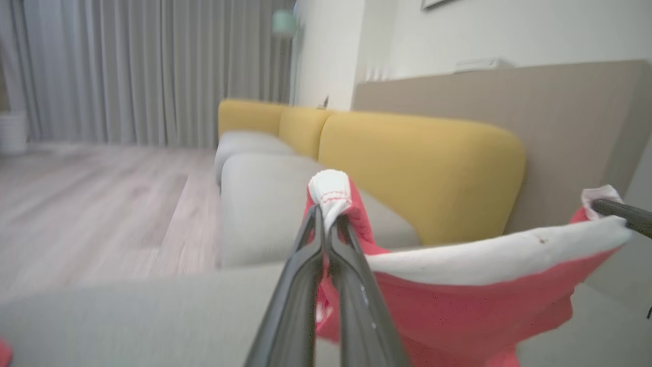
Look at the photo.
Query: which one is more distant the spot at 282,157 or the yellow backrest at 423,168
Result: The spot at 282,157
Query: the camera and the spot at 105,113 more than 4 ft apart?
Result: Yes
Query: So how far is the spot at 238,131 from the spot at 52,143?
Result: Around 7.0 ft
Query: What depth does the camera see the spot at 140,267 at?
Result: Around 3.1 ft
